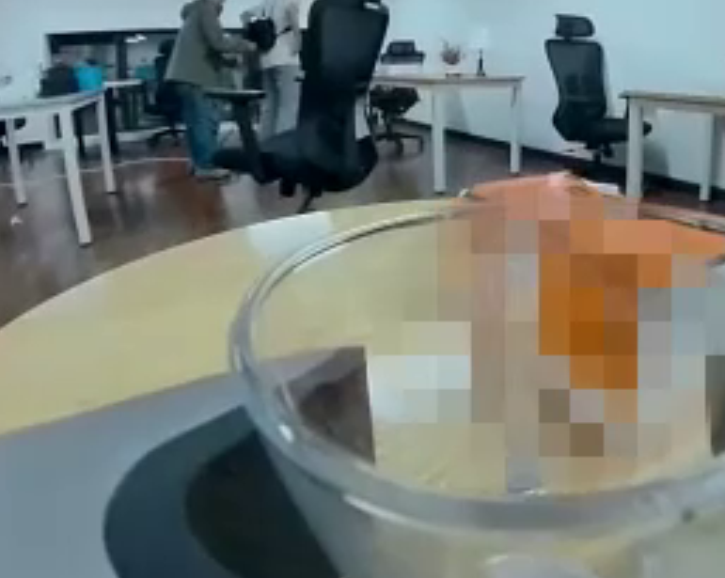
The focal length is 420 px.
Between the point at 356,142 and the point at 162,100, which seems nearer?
the point at 356,142

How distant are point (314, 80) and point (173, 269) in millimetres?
1222

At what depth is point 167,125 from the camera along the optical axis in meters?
5.28

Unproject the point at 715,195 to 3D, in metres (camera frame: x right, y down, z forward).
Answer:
(2.139, -0.437, 2.016)

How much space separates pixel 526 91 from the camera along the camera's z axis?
3.17m

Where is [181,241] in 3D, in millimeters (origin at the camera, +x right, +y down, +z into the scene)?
(-948, -205, 2399)

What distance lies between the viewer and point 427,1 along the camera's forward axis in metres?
4.06

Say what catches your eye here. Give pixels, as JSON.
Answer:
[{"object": "clear glass cup", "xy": [551, 537]}]

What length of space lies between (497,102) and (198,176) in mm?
2710

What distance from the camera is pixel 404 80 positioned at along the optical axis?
2.63 meters

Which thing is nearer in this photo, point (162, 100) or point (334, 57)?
point (334, 57)

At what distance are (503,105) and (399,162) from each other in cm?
112.4

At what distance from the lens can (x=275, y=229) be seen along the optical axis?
423 mm

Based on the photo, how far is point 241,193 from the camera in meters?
3.12

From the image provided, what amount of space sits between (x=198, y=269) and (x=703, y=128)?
9.018 feet

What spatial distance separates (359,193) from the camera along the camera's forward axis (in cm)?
294.1

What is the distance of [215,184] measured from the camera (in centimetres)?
338.1
